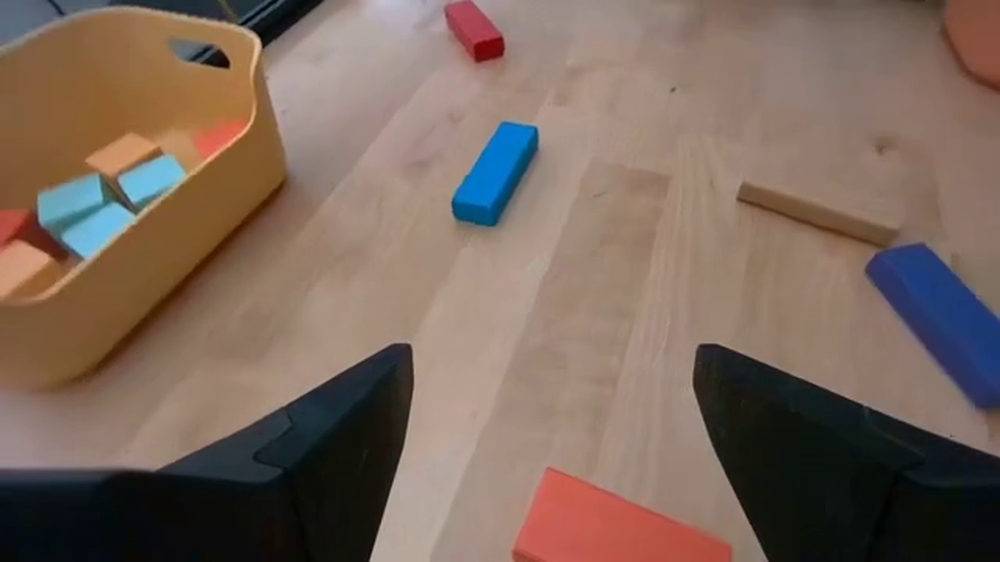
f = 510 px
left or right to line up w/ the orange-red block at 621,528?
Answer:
right
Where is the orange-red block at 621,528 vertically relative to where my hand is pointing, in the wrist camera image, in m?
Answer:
0.07 down
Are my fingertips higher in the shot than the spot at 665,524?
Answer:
yes
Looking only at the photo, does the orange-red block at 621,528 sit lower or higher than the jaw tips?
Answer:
lower
